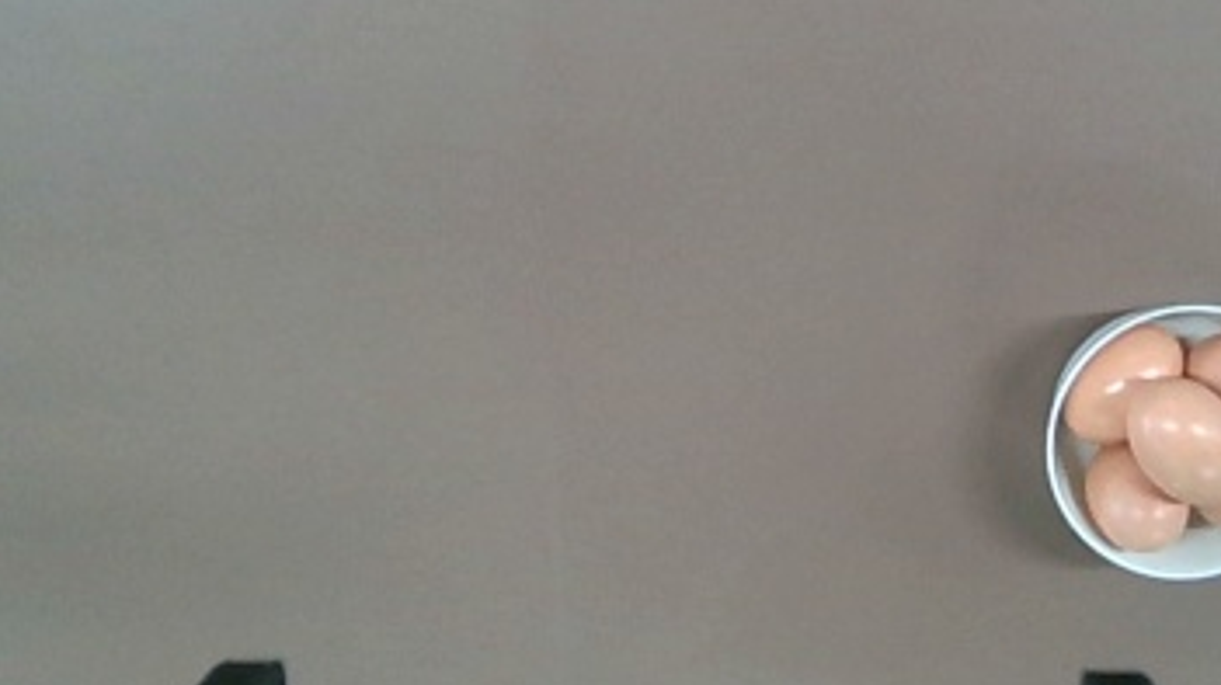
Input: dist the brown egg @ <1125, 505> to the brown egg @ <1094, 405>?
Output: about 43mm
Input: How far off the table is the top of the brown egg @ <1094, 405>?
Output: about 41mm
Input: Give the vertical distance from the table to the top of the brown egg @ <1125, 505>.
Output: about 52mm
